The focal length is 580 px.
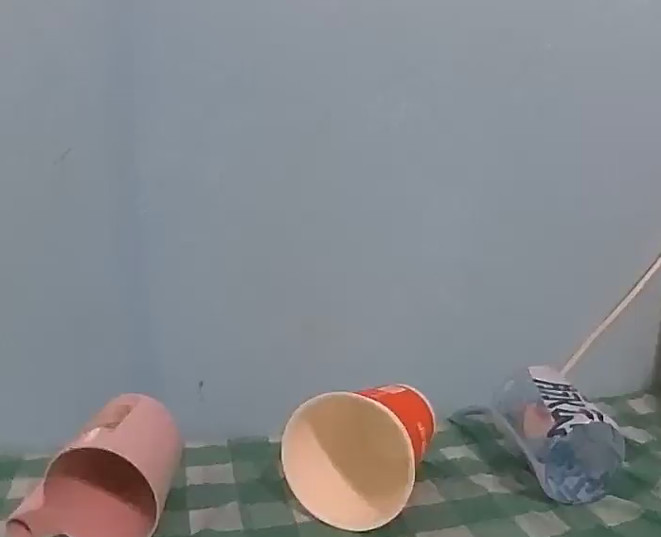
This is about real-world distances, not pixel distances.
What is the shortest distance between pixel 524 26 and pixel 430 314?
27.6cm

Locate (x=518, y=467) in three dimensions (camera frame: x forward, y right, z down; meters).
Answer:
(0.416, 0.148, 0.150)

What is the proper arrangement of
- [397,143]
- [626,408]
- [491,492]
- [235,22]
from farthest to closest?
[626,408]
[397,143]
[235,22]
[491,492]

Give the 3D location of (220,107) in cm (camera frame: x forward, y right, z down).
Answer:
(42.9, -8.3, -12.6)

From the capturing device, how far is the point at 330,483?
14.33 inches

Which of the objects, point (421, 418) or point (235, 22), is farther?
point (235, 22)

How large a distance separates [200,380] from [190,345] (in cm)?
3.1

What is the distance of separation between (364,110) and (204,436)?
0.976ft

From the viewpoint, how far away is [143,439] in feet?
1.07

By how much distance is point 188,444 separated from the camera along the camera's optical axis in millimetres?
454

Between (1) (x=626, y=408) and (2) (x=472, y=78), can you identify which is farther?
(1) (x=626, y=408)

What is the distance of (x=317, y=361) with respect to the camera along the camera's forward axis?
47.8 centimetres

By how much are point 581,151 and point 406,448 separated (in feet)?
1.12

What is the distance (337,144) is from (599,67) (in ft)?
0.89

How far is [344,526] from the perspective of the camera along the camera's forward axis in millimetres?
338

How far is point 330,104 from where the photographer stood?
17.60 inches

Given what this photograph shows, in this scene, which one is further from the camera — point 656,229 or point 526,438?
point 656,229

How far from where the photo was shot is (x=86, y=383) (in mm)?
437

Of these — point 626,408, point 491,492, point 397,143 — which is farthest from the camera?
point 626,408

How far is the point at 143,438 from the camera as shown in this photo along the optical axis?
0.33 metres

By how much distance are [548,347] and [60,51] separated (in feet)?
1.64

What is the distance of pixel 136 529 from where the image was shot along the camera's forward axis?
31.3cm

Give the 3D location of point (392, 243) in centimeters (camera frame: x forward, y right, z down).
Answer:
(47.7, 5.1, -2.1)
